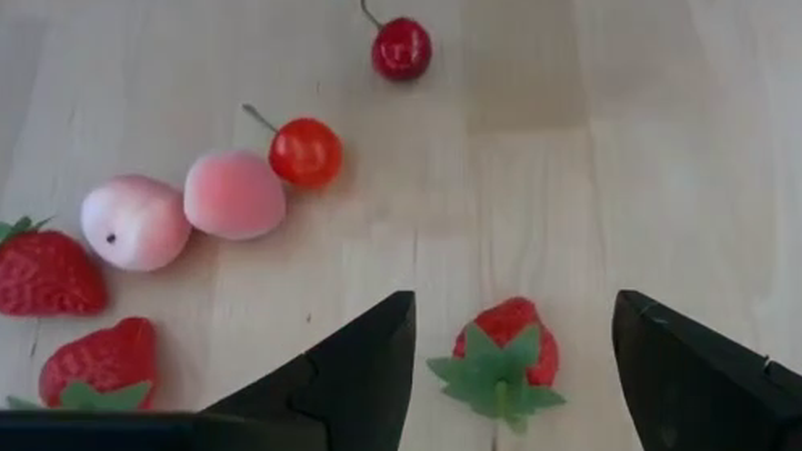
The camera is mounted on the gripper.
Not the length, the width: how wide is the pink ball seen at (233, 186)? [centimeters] approximately 3.1cm
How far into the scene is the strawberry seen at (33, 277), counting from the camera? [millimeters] approximately 172mm
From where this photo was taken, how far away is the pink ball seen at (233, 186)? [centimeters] approximately 17.2cm
